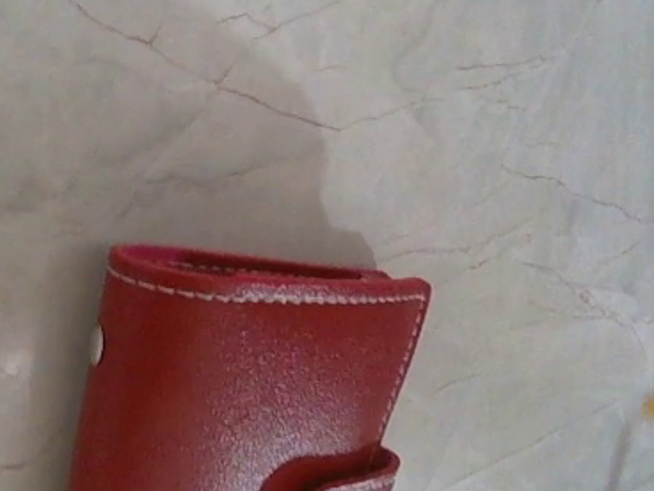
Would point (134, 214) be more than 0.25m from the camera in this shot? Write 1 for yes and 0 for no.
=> 0
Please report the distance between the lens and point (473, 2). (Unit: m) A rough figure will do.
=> 0.16m.
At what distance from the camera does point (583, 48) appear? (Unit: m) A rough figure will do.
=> 0.19m.
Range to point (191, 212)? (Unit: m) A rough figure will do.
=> 0.13m.
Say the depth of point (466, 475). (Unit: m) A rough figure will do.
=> 0.22m.
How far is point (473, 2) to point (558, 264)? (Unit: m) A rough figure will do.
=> 0.09m.
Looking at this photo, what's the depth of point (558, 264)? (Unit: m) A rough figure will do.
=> 0.22m.
